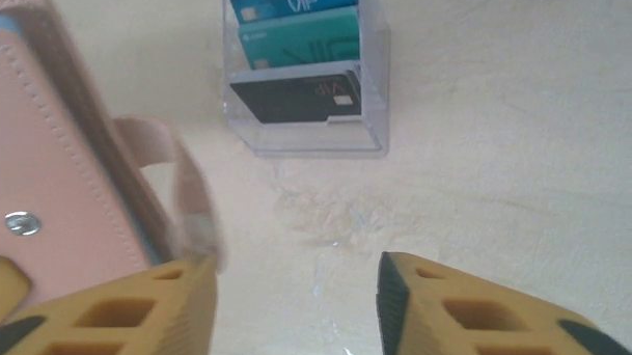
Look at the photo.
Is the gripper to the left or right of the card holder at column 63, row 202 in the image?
right
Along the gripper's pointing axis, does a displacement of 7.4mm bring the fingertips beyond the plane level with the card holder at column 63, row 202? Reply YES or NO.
NO
